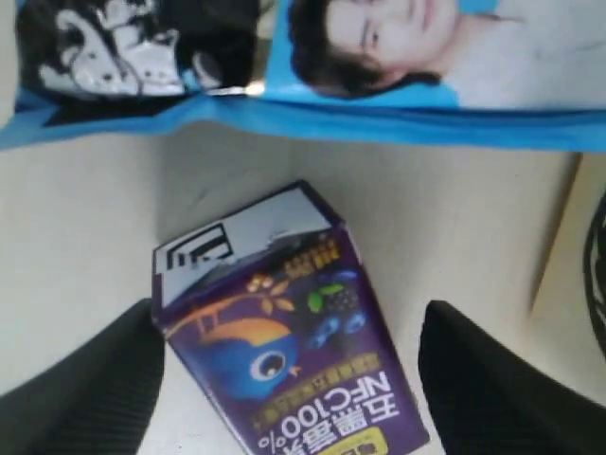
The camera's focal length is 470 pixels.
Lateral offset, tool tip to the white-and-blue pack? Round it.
Right 0.04 metres.
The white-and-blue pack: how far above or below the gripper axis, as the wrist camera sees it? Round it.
Up 0.06 metres.
